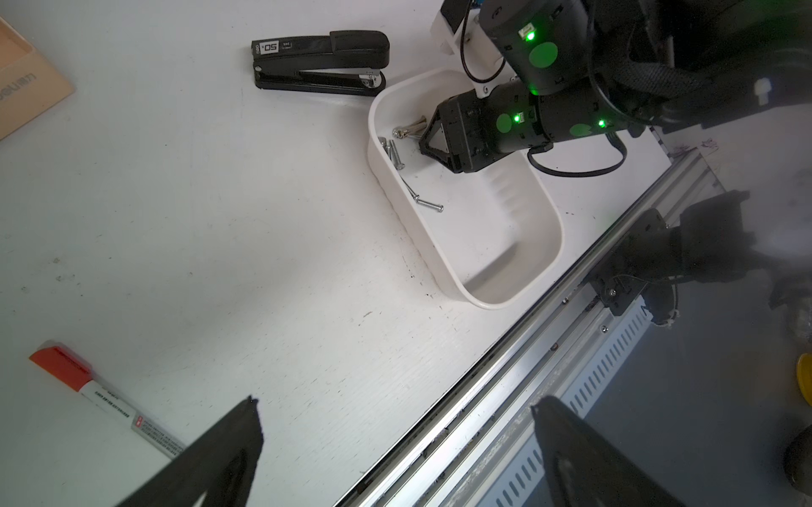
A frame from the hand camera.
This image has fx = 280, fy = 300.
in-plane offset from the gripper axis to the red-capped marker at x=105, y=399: Left: 0.236 m, down: 0.114 m.
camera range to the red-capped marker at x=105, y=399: 0.226 m.
